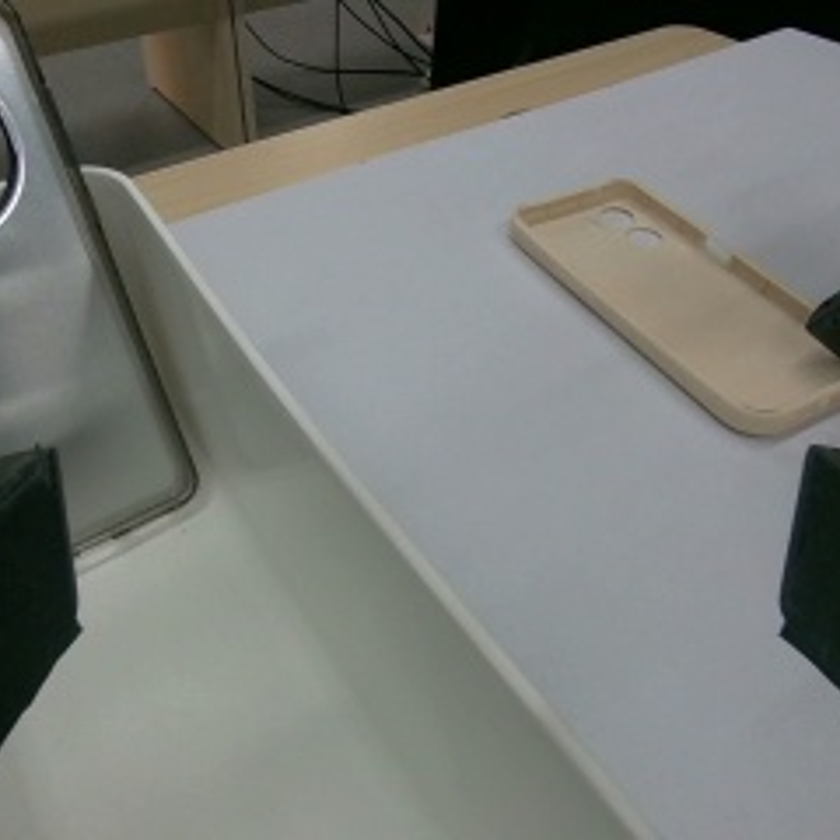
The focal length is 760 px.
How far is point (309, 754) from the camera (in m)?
0.204
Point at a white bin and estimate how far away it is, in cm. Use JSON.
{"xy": [327, 456], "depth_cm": 15.5}
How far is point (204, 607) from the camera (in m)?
0.236
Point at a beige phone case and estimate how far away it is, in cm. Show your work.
Pixel: (694, 299)
Opposite edges: (538, 204), (834, 410)
Span in the image = √((834 − 538)² + (410 − 204)²) = 361 px
Actual span ≈ 17.2 cm
Distance = focal length × actual span / span in the image = 760 × 17.2 / 361 = 36.2 cm
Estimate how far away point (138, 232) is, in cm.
23.7
